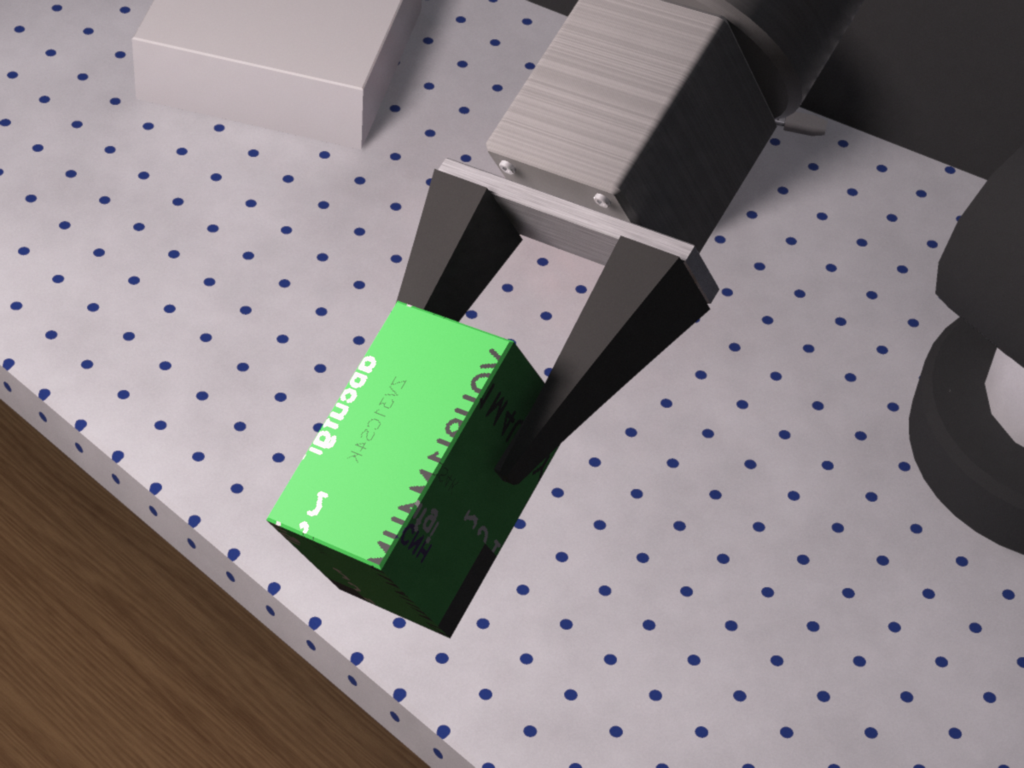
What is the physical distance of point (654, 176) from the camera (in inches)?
25.56

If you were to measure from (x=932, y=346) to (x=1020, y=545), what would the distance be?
0.321 feet

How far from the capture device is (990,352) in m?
1.010

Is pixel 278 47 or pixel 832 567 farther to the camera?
pixel 278 47

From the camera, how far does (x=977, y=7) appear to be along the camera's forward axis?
1.066 m

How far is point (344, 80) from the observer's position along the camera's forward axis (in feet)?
3.569

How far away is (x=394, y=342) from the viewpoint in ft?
2.115

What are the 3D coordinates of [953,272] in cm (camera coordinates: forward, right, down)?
(94.0, 17.9, -4.5)

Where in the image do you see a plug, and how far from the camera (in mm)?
(803,124), 1141 mm

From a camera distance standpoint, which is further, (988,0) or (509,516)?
(988,0)

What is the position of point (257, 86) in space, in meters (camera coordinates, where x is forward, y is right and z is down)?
(1.100, -0.121, -0.141)

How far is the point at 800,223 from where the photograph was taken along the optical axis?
1.104 m

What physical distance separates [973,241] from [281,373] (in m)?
0.305

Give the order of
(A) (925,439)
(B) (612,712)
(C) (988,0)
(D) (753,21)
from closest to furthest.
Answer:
(D) (753,21), (B) (612,712), (A) (925,439), (C) (988,0)

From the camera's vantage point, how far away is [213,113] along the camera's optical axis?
3.677ft

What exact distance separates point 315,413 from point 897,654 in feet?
0.879

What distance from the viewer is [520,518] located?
0.977 metres

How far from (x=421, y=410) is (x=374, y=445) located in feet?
0.053
